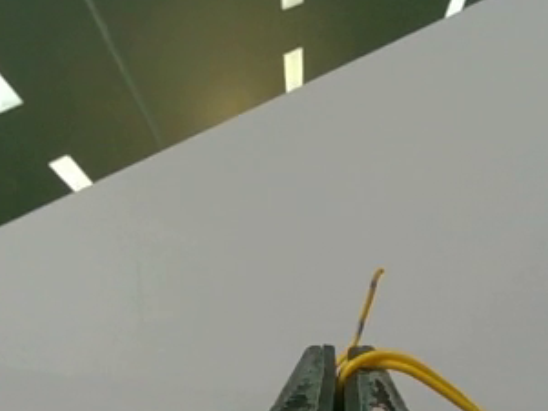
I'd like the distance from the camera to pixel column 68, row 135. (in feet) Tell me briefly.
Approximately 9.9 ft.
In this image, is pixel column 13, row 146 over 20 ft away from the camera? Yes or no?
No.
Estimate the camera's range to pixel column 323, row 35. (in feet) Tell me briefly.
Maybe 10.8 ft.
Could you tell me how far apart pixel column 68, row 135 and pixel column 13, row 146 really are, in feet? Tell me briefly.
Somewhere around 0.6 ft.
